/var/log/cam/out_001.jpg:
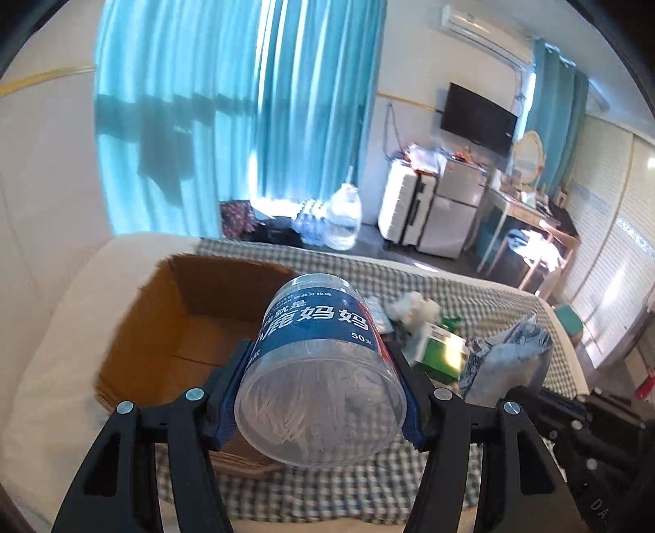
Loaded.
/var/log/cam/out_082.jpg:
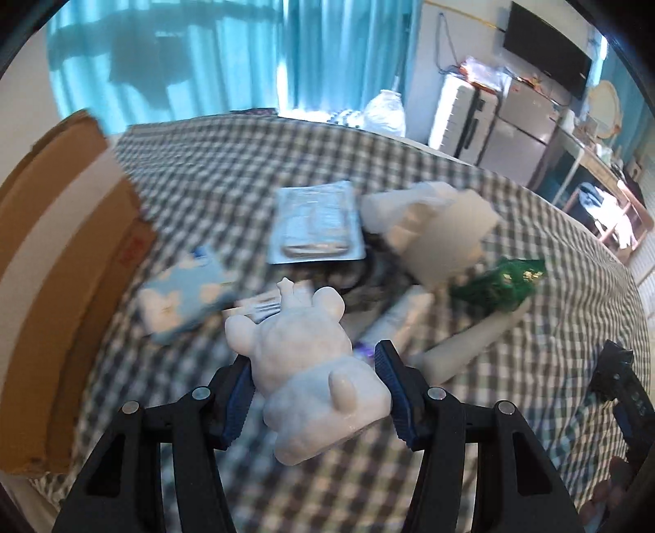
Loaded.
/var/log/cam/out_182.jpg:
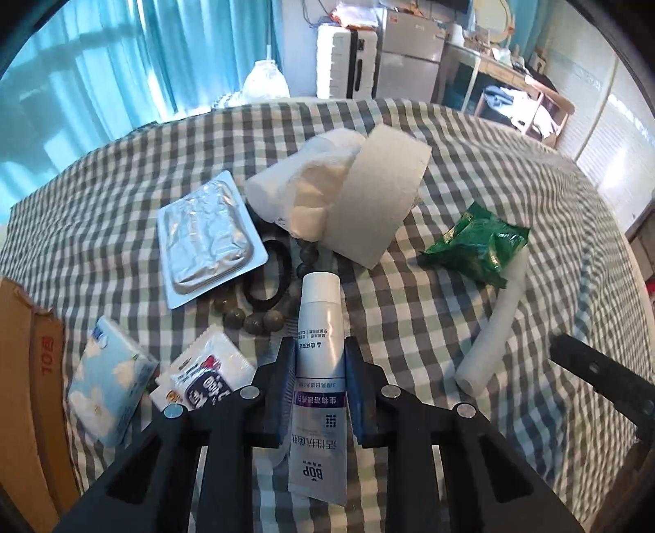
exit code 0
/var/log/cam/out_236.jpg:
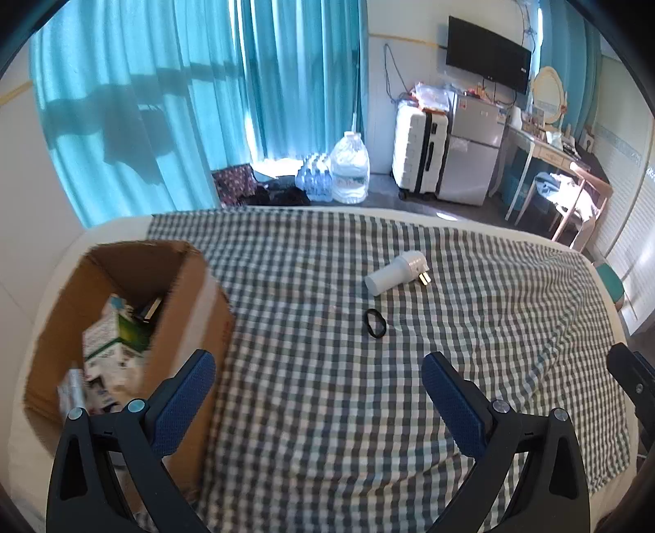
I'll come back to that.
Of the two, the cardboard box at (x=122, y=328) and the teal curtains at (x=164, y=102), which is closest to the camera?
cardboard box
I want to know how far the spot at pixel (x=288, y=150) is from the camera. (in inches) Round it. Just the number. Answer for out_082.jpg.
10
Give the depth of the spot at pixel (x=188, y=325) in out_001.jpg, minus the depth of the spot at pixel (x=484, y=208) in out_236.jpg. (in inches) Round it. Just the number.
-45
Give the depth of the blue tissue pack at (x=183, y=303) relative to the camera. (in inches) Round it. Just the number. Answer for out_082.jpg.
6
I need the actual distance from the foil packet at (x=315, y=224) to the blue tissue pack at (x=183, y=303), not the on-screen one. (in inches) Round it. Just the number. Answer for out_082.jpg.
5
